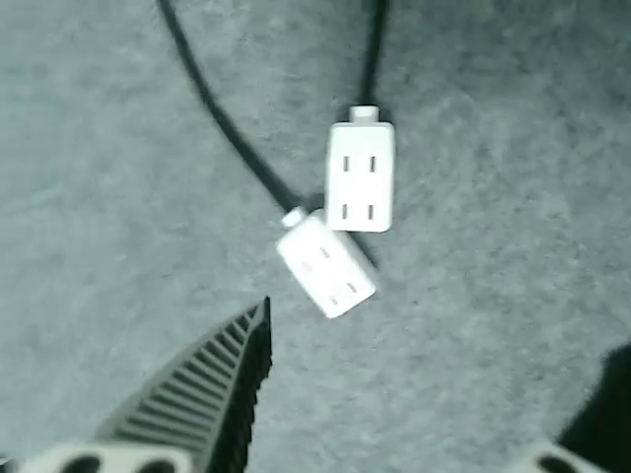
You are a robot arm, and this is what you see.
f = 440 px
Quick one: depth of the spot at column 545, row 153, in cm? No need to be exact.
20 cm

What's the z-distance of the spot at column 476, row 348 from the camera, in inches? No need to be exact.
9 in

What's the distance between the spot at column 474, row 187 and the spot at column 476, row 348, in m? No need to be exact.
0.09 m

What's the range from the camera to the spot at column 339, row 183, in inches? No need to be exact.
8 in

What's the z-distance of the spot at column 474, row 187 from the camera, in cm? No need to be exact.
21 cm

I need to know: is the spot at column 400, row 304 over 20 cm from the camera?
Yep

